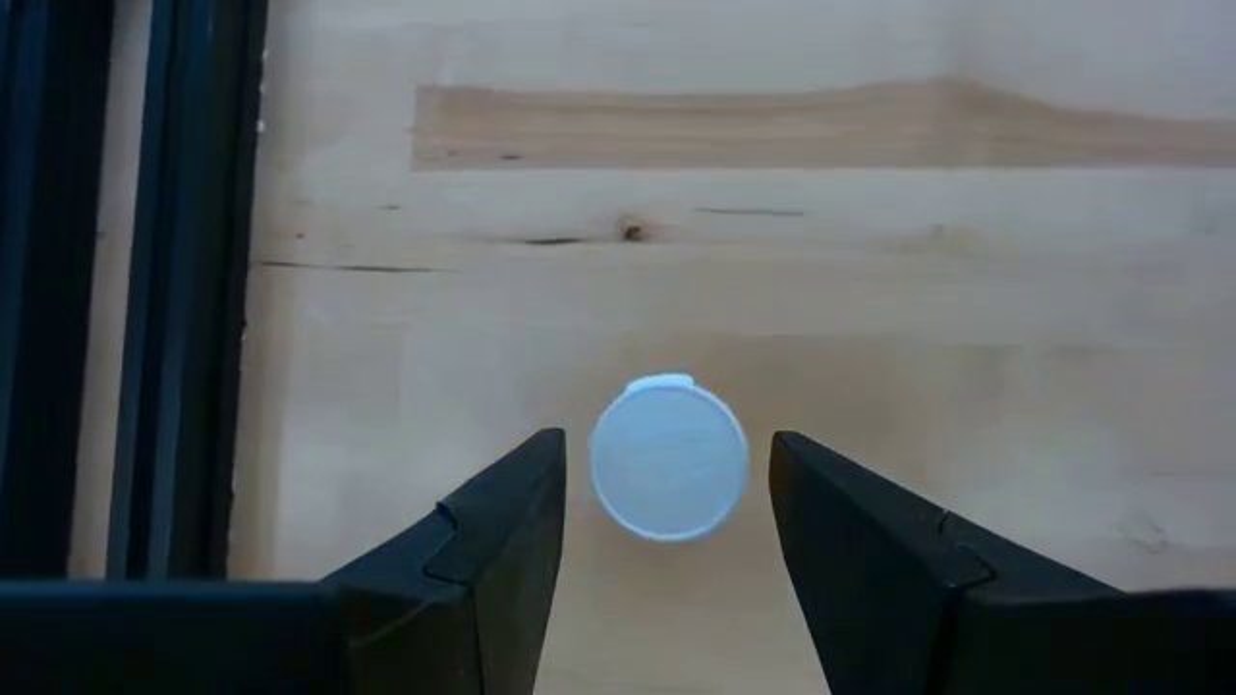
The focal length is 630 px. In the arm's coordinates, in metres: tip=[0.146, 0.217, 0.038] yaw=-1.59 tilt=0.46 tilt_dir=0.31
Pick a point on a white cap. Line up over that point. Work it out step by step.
White cap: pixel (667, 444)
Going straight down, the gripper lands at: (680, 462)
Error right in the image: about -0.002 m
Error up in the image: about 0.003 m
Image right, in the arm's axes = (cos(yaw), sin(yaw)) = (cos(-1.59), sin(-1.59)) = (-0.019, -1.000)
Image up, in the arm's axes = (-sin(yaw), cos(yaw)) = (1.000, -0.019)
Move = error right * image right + error up * image up = -0.002 * (-0.019, -1.000) + 0.003 * (1.000, -0.019) = (0.003, 0.002) m
Target = tip + move = (0.146, 0.217) + (0.003, 0.002) = (0.149, 0.219) m
Distance to move = sqrt(0.003^2 + 0.002^2) = 0.004 m
Lined up to begin with (within 0.02 m)? 0.004 < 0.02, so yes
